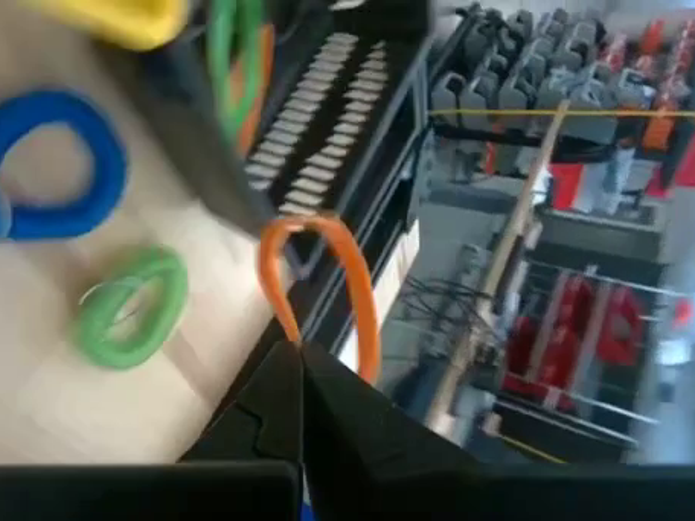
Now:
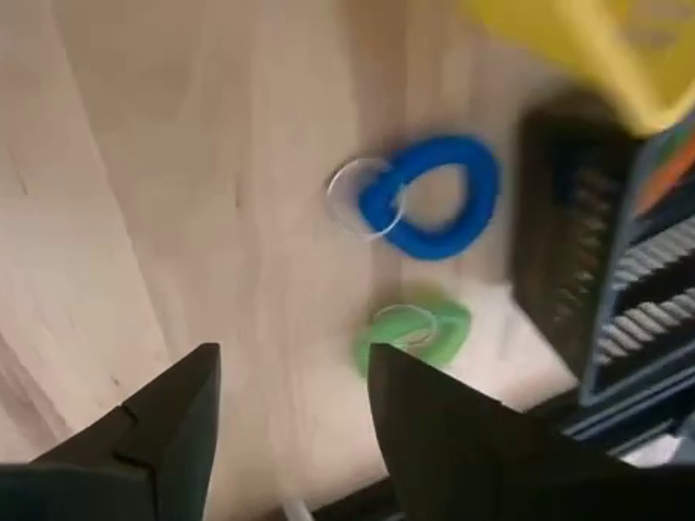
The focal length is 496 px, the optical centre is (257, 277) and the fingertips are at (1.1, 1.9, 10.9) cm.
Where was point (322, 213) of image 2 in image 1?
out of view
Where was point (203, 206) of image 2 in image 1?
out of view
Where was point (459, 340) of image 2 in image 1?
[183, 278]
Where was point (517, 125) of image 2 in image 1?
[90, 50]
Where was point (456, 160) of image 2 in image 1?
[40, 121]
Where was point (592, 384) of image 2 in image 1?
[294, 257]
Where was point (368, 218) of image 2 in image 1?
out of view
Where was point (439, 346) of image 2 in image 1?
[169, 294]
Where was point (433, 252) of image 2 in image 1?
[87, 220]
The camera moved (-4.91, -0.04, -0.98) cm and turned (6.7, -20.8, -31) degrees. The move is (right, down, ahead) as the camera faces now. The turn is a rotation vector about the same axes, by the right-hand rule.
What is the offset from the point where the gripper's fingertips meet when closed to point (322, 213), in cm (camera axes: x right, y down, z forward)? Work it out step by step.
In image 1: out of view, so can't triangulate
Estimated depth ≈ 16.3 cm
Right of the camera = (x - centre x) · depth / focal length = (322 - 257) · 16.3 / 496 = 2.1 cm
Down from the camera = (y - centre y) · depth / focal length = (213 - 277) · 16.3 / 496 = -2.1 cm
From the fingertips = (right, down, depth) - fingertips = (2.1, -2.1, 16.3) - (1.1, 1.9, 10.9) = (1.0, -4.0, 5.4) cm
Is that point where the fingertips would close? no
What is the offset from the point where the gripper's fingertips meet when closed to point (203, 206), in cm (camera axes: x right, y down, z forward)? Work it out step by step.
In image 1: out of view, so can't triangulate
Estimated depth ≈ 14.6 cm
Right of the camera = (x - centre x) · depth / focal length = (203 - 257) · 14.6 / 496 = -1.6 cm
Down from the camera = (y - centre y) · depth / focal length = (206 - 277) · 14.6 / 496 = -2.1 cm
From the fingertips = (right, down, depth) - fingertips = (-1.6, -2.1, 14.6) - (1.1, 1.9, 10.9) = (-2.7, -4.0, 3.7) cm
Is that point where the fingertips would close? no
